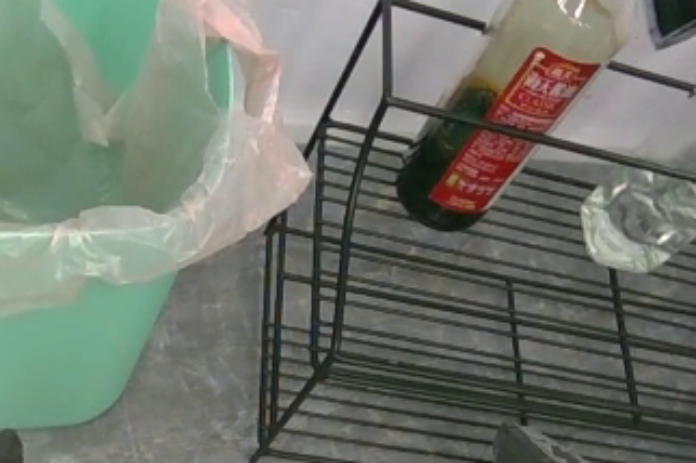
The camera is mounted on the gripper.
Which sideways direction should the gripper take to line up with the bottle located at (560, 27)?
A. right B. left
A

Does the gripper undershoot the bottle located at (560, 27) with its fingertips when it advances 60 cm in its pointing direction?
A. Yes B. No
B

